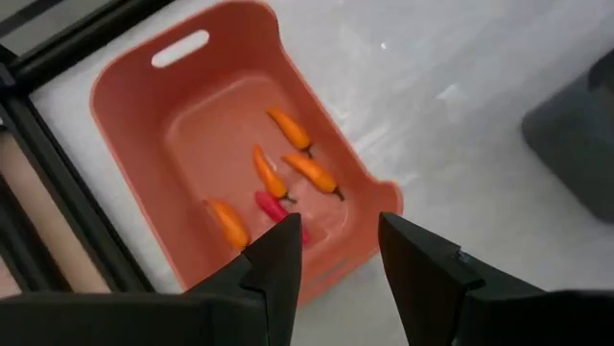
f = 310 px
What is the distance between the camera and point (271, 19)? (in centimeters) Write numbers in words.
Twenty-three centimetres
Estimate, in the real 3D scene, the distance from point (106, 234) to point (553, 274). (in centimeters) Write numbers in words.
Thirty-eight centimetres
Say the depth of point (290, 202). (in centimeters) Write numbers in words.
Twenty-seven centimetres
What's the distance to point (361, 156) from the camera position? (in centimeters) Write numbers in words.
Twenty-eight centimetres
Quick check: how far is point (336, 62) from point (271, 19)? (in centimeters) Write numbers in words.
Nine centimetres
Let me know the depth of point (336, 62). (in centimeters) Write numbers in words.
Thirty centimetres
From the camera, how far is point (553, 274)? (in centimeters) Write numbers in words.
Twenty-six centimetres
